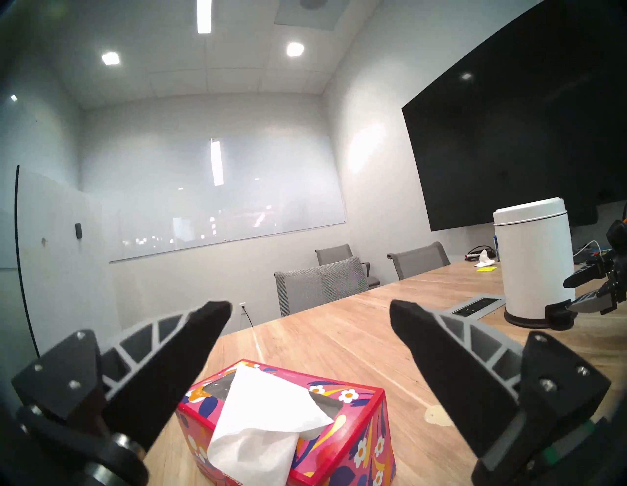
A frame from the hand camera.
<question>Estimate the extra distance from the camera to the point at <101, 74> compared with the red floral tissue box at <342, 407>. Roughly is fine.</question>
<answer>5 feet</answer>
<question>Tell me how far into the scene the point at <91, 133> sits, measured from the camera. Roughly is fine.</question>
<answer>7 feet</answer>
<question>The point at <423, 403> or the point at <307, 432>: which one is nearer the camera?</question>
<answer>the point at <307, 432></answer>
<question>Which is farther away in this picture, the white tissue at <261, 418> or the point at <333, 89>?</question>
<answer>the point at <333, 89></answer>
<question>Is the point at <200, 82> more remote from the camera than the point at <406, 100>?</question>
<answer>yes</answer>
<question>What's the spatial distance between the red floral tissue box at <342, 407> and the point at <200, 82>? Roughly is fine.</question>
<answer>11 feet</answer>
